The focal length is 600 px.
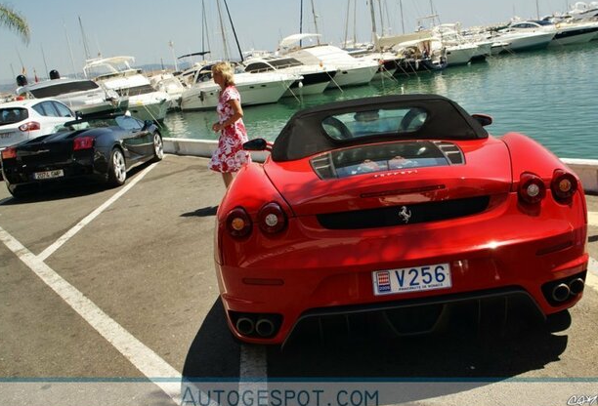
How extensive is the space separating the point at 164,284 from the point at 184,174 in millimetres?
5873

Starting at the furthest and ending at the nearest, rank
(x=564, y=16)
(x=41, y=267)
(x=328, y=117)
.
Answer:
1. (x=564, y=16)
2. (x=41, y=267)
3. (x=328, y=117)

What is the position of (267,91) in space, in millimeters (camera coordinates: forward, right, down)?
(36064, -1899, -6689)

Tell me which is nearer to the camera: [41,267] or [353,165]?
[353,165]

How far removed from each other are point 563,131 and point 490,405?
14.6 metres

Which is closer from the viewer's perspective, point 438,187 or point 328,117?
point 438,187

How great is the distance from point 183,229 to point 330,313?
13.2 feet

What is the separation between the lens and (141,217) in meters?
7.58

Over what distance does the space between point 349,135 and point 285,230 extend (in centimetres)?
136

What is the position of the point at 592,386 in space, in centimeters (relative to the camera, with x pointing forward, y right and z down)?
(277, 135, 85)

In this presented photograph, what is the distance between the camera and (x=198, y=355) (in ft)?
11.6

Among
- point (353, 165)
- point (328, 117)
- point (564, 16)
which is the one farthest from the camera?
point (564, 16)

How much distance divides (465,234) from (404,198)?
1.09 feet

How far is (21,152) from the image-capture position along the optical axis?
961 centimetres

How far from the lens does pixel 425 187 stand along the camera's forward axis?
291 cm

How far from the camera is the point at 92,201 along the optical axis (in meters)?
9.13

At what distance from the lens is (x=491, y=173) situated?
303cm

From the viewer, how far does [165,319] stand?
4152mm

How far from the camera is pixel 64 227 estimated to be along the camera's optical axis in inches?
297

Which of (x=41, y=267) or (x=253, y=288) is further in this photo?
(x=41, y=267)

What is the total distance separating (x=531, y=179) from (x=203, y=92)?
36603 millimetres

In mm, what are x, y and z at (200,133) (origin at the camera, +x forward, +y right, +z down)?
(30377, -4947, -3520)

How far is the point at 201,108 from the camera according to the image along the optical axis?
128 ft
